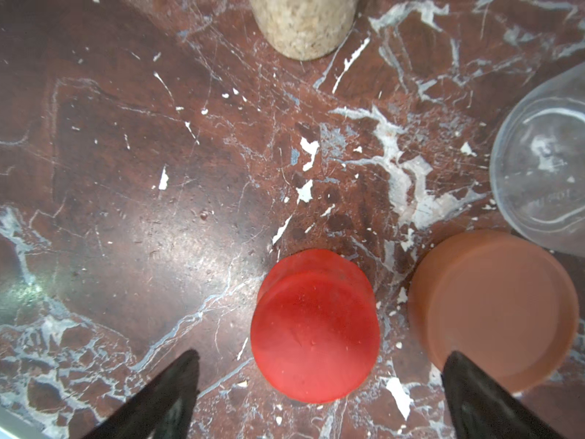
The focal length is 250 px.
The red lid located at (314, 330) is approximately 6.4cm in width.
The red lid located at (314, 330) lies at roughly 12.3cm from the camera.
